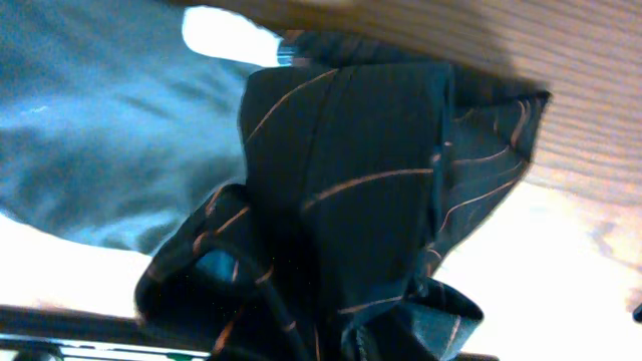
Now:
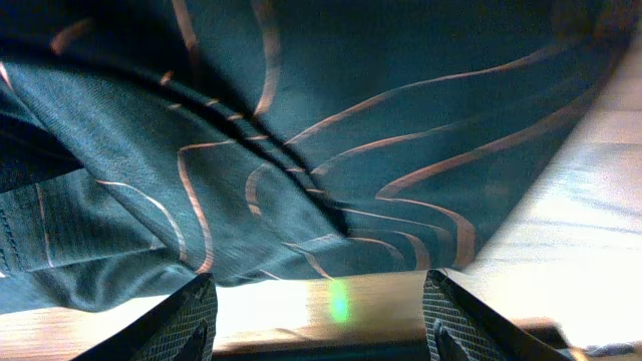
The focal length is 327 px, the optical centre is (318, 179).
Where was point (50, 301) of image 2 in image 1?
[141, 245]
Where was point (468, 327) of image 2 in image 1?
on the gripper
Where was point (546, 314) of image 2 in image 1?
[488, 342]
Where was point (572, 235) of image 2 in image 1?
[508, 271]
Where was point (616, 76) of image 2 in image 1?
[532, 162]
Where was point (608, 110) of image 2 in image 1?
[529, 183]
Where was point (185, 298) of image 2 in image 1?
on the gripper
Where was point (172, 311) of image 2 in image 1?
on the gripper
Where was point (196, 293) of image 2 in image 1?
on the gripper
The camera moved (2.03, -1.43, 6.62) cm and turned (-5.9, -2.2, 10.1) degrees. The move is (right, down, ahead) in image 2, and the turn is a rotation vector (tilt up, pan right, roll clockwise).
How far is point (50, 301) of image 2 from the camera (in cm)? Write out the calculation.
Match in image 1: (141, 245)
Lens distortion: small
With the camera's turn undone = (141, 245) rotated by (5.9, 2.2, -10.1) degrees = (171, 237)
Shift in x = 171 - 50 = 121 px
Pixels from centre = 171 - 318 = -147 px
Depth = (focal length * move right - pixels from centre * move ahead) / shift = (327 * 2.03 - (-147) * 6.62) / 121 = (663.81 - (-973.14)) / 121 = 1636.95 / 121 = 13.5 cm
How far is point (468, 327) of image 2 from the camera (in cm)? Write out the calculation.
Match in image 1: it moves with the camera, so can't triangulate
Depth by eye ~ 6.6 cm
